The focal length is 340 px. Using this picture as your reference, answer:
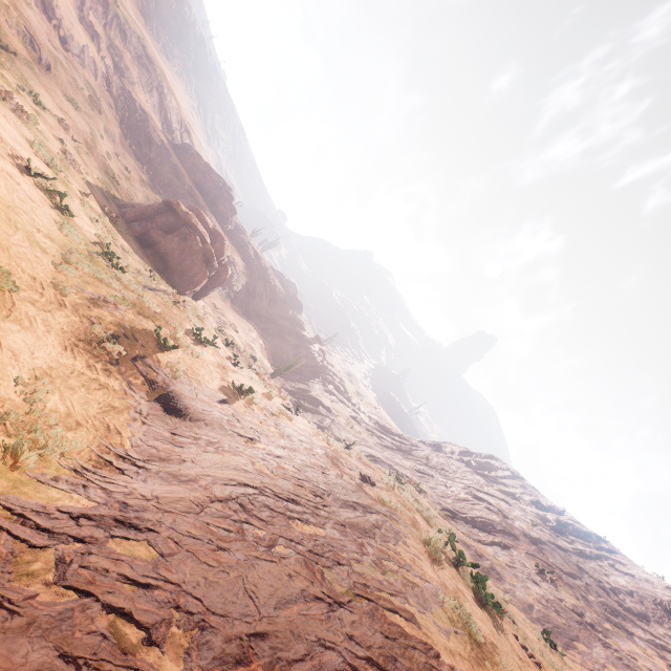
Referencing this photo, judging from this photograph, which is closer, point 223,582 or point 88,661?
point 88,661

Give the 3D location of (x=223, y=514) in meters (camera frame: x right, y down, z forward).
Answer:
(-1.72, 2.75, 5.16)

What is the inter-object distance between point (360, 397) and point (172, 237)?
4207 cm

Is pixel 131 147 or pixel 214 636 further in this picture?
pixel 131 147

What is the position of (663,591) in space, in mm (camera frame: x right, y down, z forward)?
(26108, 20427, 26734)

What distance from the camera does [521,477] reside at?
157ft

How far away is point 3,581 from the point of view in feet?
9.53

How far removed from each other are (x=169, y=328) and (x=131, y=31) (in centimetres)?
5782

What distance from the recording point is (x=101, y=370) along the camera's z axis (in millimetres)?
7398

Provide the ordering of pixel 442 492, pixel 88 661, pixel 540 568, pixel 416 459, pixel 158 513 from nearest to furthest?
pixel 88 661 < pixel 158 513 < pixel 540 568 < pixel 442 492 < pixel 416 459

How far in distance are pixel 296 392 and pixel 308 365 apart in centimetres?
1281

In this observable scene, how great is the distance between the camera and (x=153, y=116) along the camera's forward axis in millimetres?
48750

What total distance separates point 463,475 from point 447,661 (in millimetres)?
38694

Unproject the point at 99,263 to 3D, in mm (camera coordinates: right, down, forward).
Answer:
(-7983, -2425, 11328)

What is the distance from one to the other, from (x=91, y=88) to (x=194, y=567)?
4683 centimetres

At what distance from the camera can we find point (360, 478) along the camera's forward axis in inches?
388

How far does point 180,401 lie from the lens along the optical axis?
8.38 metres

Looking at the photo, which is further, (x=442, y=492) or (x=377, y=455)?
(x=377, y=455)

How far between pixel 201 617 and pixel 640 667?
20991 millimetres

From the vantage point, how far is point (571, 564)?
2392cm

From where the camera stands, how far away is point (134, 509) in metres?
4.47

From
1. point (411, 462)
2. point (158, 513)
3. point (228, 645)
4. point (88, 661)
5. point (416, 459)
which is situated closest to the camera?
point (88, 661)

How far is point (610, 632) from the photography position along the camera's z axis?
16141 mm
